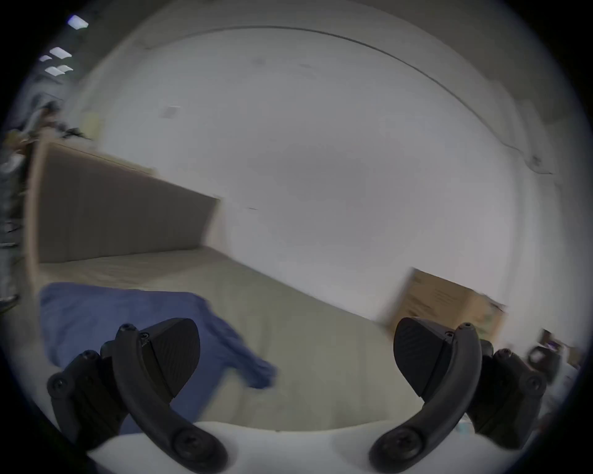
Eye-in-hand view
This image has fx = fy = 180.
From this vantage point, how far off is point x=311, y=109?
1.21 m
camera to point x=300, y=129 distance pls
1.21 m
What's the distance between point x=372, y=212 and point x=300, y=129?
0.85 m
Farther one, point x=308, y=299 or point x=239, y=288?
Point x=308, y=299
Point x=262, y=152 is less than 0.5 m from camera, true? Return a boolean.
False
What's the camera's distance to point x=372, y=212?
1.17 m
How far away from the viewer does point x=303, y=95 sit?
1.21 m
